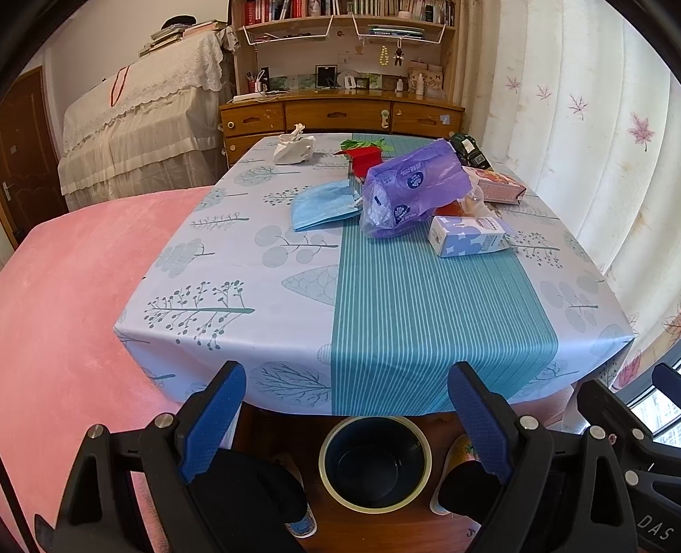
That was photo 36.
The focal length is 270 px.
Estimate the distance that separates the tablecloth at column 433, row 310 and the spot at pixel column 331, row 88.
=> 1607 mm
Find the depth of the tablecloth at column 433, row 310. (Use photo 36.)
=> 241 mm
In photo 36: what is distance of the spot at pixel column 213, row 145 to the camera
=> 1208 mm
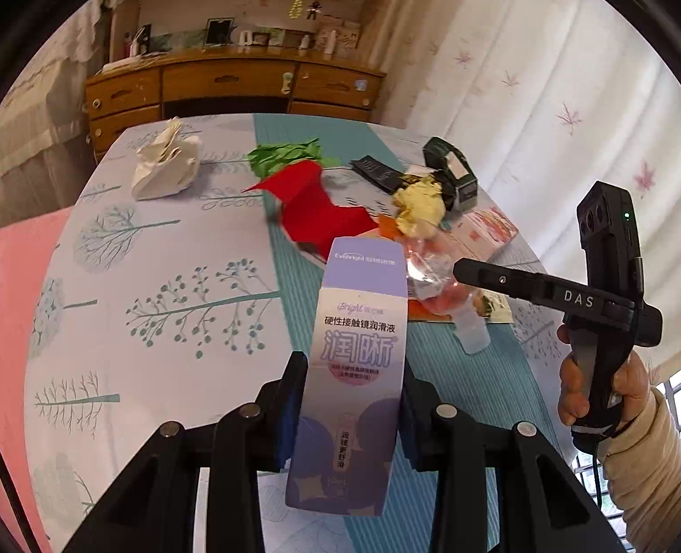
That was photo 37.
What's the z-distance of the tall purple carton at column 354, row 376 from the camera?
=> 88 mm
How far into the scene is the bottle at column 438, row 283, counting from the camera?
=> 222 mm
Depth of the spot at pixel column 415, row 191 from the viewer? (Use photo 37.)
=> 260 mm
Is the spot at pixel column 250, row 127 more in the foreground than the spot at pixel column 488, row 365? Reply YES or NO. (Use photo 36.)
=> NO
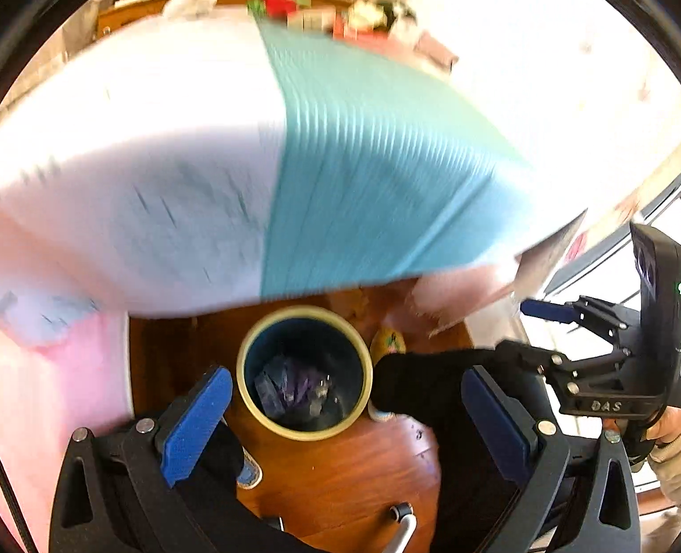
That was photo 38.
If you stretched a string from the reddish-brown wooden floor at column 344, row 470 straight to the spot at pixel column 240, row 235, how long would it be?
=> 679 mm
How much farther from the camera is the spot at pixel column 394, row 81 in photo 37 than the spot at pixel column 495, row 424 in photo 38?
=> 753 mm
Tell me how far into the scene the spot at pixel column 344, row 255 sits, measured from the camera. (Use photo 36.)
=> 298 mm
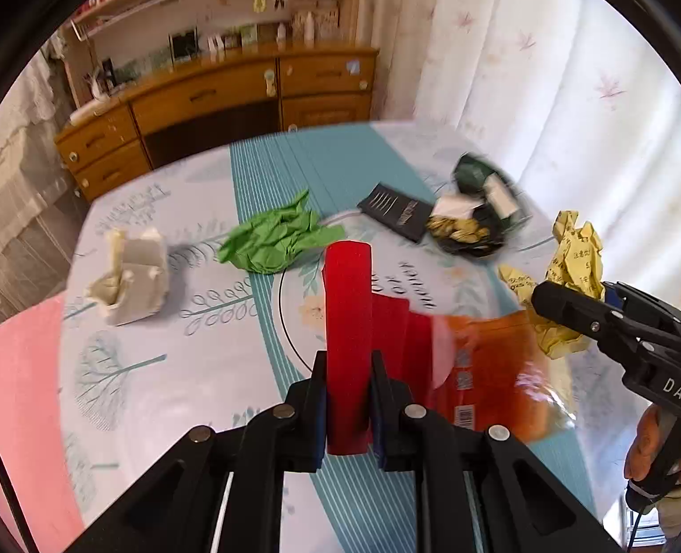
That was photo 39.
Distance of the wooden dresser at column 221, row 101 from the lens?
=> 683 mm
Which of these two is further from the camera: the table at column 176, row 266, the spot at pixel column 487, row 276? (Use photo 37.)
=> the table at column 176, row 266
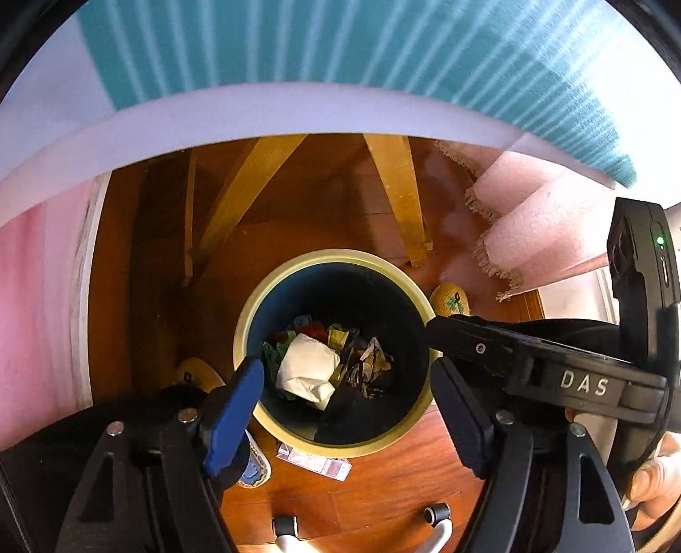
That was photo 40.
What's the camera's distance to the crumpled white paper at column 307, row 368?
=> 349 mm
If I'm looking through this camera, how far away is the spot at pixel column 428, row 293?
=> 615 mm
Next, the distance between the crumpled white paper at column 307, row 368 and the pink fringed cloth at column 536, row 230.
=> 452 mm
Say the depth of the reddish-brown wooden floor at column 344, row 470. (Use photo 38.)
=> 571 mm
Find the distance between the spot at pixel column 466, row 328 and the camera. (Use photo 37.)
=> 229 mm
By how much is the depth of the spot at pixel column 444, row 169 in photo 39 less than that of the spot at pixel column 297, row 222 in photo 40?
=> 263 mm
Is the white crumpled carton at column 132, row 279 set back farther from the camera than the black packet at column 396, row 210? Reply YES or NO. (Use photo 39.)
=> NO
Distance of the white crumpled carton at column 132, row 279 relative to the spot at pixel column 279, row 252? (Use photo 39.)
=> 124 mm
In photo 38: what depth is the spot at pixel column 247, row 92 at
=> 96 mm
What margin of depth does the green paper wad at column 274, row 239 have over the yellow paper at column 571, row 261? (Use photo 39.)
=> 105 mm
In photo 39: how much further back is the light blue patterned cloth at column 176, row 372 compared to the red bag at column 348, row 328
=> 74 mm
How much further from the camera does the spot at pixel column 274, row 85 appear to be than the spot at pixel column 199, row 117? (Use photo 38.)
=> 26 mm
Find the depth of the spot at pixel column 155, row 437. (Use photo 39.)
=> 145 mm
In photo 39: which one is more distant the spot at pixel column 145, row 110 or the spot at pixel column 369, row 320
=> the spot at pixel column 145, row 110
